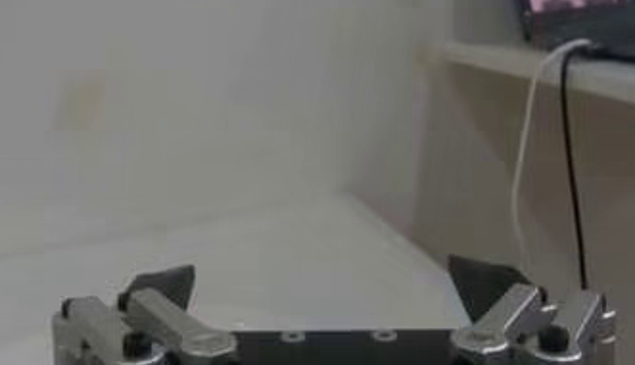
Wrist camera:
Pixel x=423, y=237 appears at a camera distance of 79 cm.
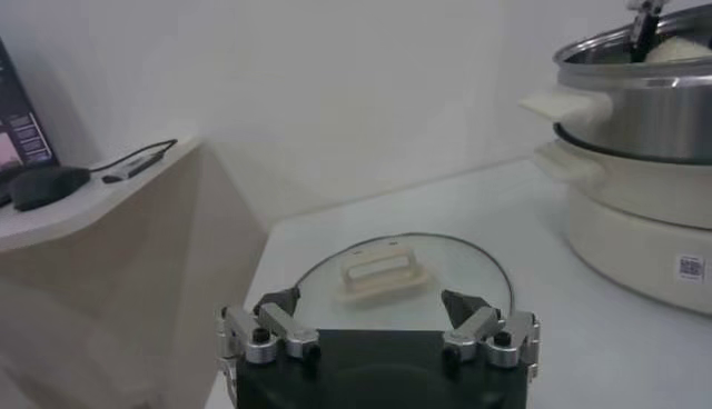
Pixel x=557, y=36 appears at a camera distance of 61 cm.
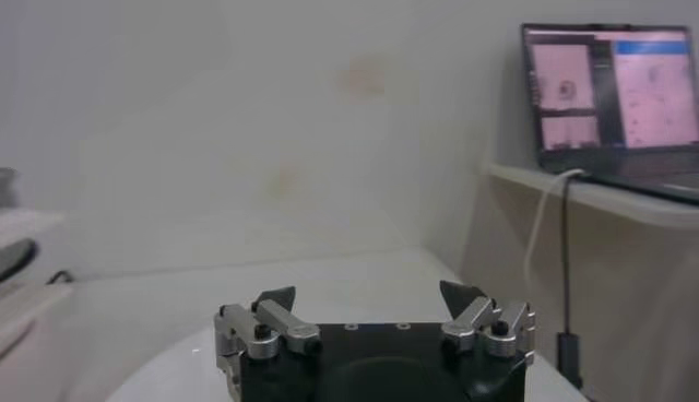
Pixel x=91, y=377 appears at a camera distance of 38 cm.
